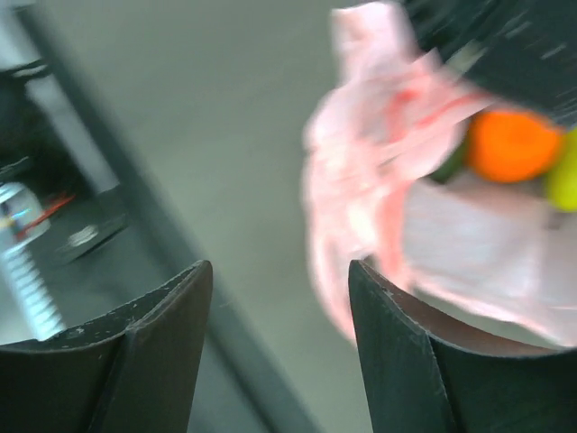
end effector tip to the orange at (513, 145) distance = 272 mm
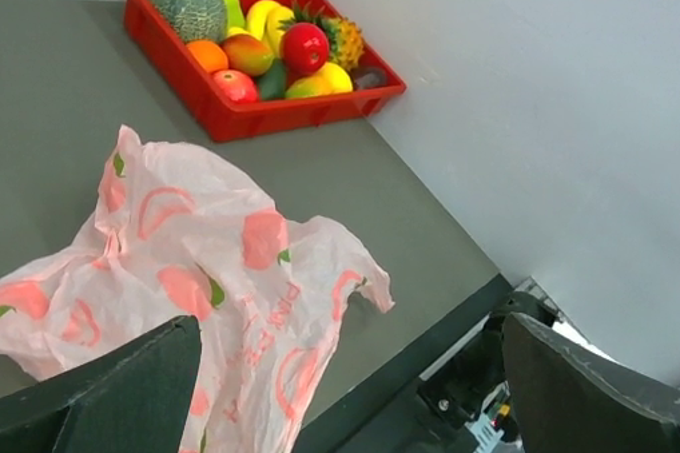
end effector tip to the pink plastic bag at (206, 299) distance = 328 mm
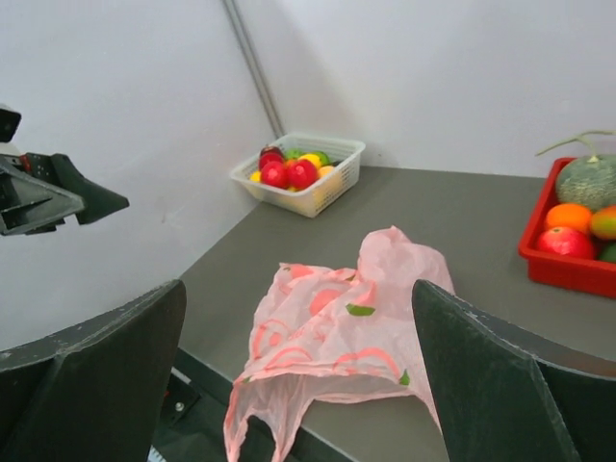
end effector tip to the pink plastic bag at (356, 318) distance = 374 mm
